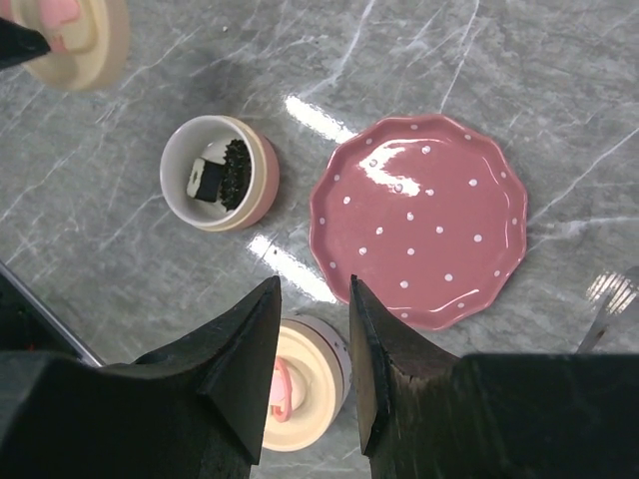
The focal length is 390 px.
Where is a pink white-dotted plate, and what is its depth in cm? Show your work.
Location: (417, 202)
Endpoints: (324, 174), (514, 267)
Size in pixels = √((514 − 324)² + (267 − 174)²) = 212 px
Actual size ≈ 19.0 cm
Distance = focal length × actual size ÷ size in pixels = 390 × 19.0 ÷ 212 = 35.0 cm
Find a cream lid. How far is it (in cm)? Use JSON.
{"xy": [87, 32], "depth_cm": 28.9}
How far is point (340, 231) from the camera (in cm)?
39.0
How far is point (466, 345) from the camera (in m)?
0.365
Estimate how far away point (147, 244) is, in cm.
47.7
